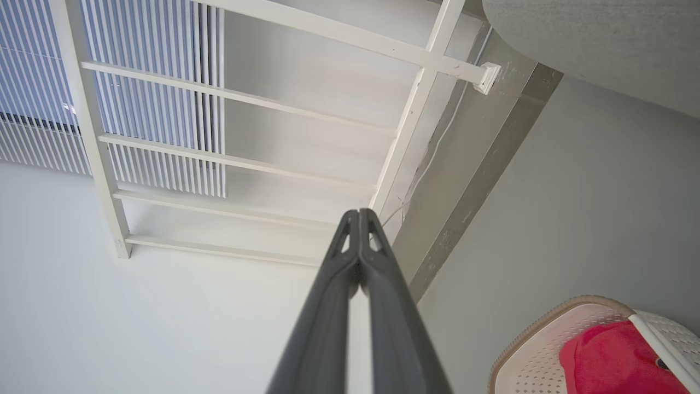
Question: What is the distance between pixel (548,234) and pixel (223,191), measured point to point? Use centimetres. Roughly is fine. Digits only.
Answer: 98

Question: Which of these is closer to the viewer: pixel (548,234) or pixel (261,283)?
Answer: pixel (548,234)

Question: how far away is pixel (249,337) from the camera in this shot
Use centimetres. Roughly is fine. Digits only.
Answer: 98

